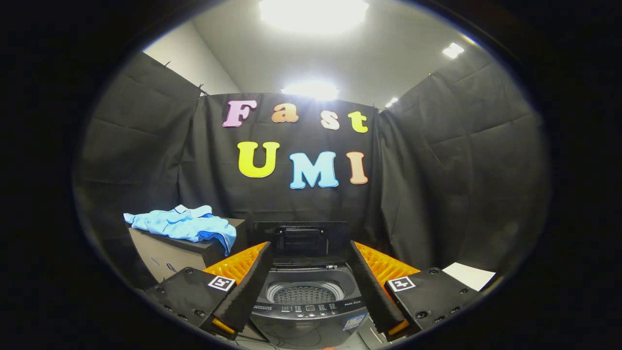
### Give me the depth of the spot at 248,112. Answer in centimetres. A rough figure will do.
Maybe 117 cm.

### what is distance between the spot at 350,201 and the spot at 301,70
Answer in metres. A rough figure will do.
I'd say 2.65 m.

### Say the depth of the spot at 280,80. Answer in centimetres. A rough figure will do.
Somewhere near 244 cm.

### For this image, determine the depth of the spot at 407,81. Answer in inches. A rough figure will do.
It's about 80 in away.

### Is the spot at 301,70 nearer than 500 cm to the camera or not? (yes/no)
Yes.

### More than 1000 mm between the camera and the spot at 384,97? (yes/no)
Yes.

